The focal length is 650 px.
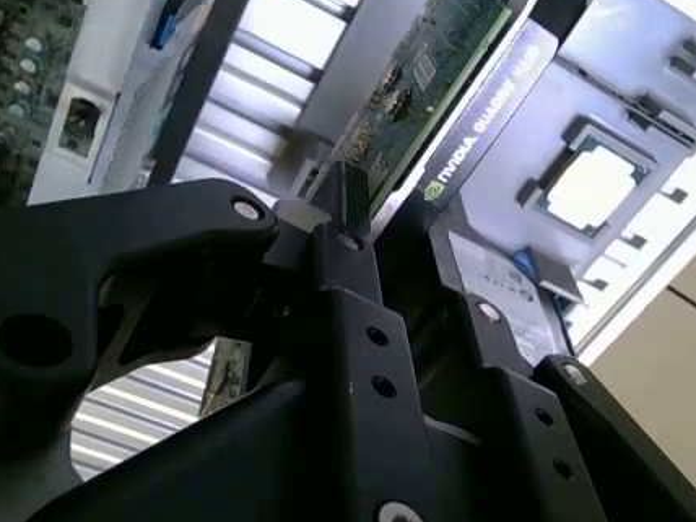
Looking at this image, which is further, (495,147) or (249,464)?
(495,147)

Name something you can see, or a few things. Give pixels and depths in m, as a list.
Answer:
- gpu [431,77]: 0.133 m

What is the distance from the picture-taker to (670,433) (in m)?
1.67

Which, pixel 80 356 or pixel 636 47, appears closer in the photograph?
pixel 80 356

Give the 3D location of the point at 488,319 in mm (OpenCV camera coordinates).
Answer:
(26, 11, 118)

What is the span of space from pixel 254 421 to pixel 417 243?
0.07 m

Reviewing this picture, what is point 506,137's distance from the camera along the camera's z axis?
37.9 cm

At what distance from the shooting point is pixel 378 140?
146 millimetres

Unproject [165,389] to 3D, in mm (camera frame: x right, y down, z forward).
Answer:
(-144, 101, 510)

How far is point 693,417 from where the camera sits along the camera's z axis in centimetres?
164.2

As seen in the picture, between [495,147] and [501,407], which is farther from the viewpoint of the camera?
[495,147]

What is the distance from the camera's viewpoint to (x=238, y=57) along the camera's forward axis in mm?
362

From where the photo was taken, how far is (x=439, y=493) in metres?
0.07

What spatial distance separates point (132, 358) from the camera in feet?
0.32

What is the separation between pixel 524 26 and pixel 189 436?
0.310 ft

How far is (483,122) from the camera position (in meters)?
0.13

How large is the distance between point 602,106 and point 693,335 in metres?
1.33

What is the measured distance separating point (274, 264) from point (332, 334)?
0.081 ft
